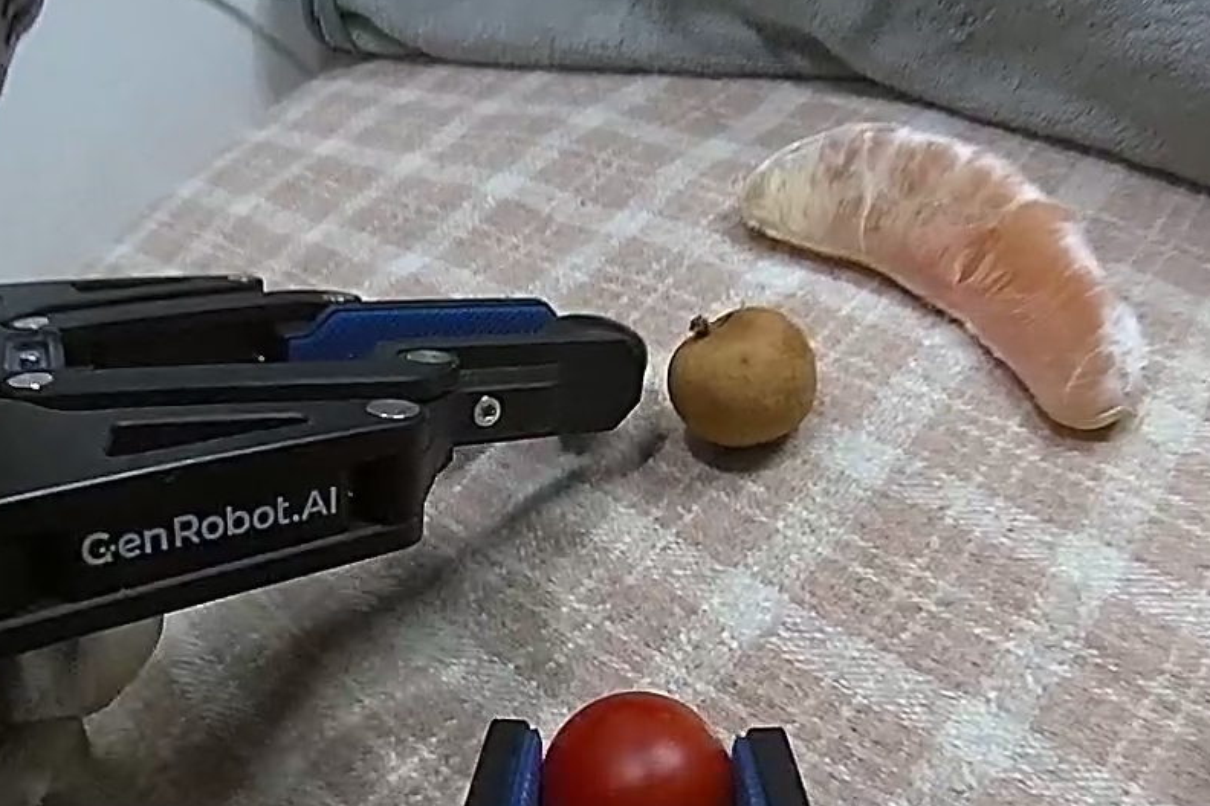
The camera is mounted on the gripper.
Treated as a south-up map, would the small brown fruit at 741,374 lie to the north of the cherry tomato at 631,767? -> no
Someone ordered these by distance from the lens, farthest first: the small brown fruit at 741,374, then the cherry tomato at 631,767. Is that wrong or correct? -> correct
